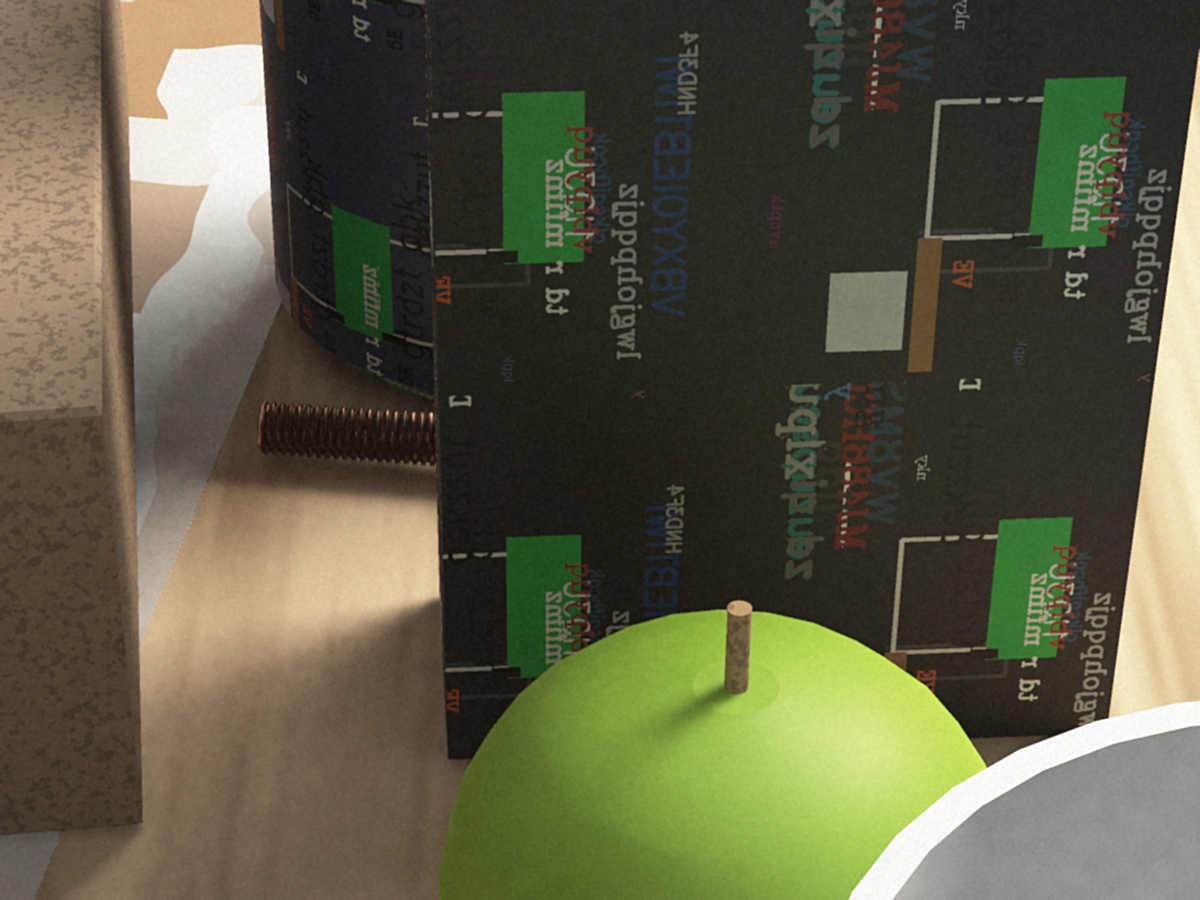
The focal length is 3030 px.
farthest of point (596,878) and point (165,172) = point (165,172)
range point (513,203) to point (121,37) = 7.6 inches
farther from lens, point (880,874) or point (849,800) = point (849,800)
